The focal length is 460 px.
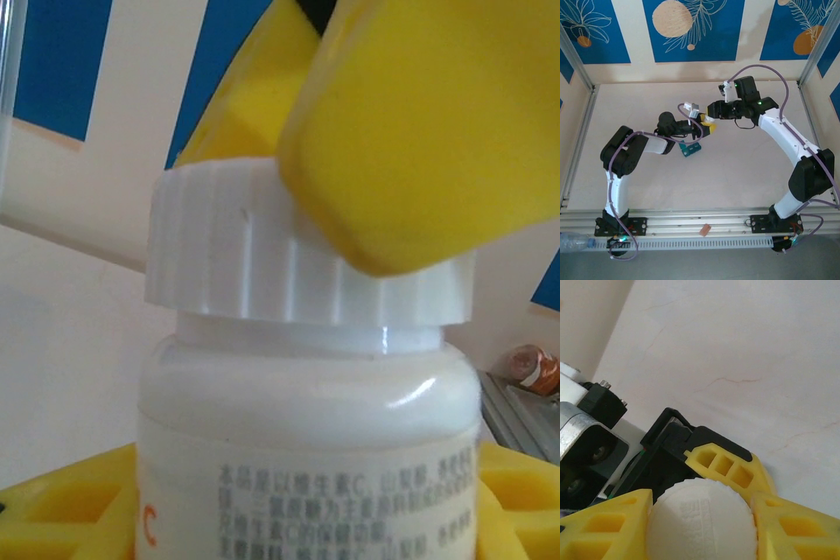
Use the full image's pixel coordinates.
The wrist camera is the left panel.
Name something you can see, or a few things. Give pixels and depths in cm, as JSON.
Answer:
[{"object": "white bottle", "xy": [300, 456], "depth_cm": 5.0}, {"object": "ribbed white cap", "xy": [254, 273], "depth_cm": 5.3}]

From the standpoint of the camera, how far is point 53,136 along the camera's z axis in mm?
618

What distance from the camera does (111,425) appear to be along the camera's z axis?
0.343 meters

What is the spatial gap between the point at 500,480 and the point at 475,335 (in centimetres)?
64.7

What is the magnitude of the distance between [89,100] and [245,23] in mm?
225

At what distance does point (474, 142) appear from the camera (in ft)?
0.126

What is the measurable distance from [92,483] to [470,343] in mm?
678

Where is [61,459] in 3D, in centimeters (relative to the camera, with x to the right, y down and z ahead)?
(-14.3, 11.7, 30.1)

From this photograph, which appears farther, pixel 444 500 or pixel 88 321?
pixel 88 321

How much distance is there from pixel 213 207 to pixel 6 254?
571 mm

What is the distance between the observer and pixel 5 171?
63.6 cm

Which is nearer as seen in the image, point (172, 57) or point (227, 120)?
point (227, 120)

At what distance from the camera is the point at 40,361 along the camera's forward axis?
382 millimetres

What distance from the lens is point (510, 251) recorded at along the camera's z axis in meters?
0.624

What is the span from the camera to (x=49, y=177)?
63.6 cm

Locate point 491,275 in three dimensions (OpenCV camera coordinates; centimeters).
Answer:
(29.8, -0.6, 63.6)

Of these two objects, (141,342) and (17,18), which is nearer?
(141,342)

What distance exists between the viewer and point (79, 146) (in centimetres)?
62.0
